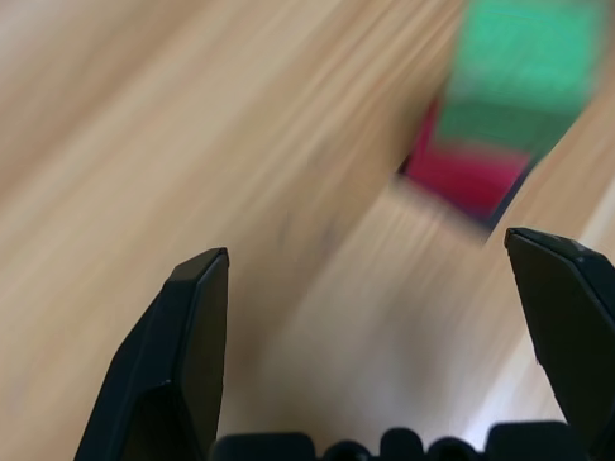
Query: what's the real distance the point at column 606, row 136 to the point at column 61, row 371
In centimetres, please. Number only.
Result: 25.3
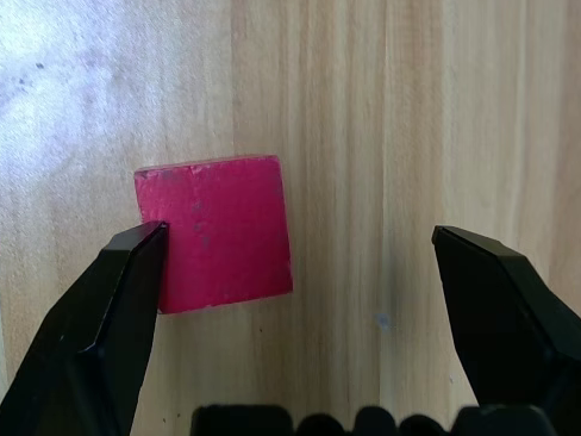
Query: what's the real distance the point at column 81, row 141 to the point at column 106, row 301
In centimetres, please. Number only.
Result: 7.8
